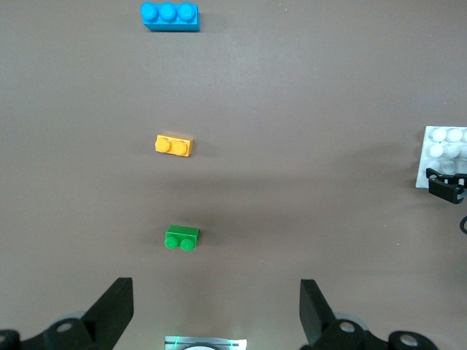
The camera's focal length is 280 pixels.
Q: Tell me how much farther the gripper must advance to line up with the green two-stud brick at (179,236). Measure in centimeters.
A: 40.3
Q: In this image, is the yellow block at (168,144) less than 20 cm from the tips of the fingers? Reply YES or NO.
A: NO.
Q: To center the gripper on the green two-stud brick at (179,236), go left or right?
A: left
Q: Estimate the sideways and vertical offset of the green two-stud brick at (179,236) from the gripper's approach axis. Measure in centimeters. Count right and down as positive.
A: (-10.5, 9.2)
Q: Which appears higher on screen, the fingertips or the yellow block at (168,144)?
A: The yellow block at (168,144).
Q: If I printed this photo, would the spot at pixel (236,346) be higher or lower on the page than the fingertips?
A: Lower.
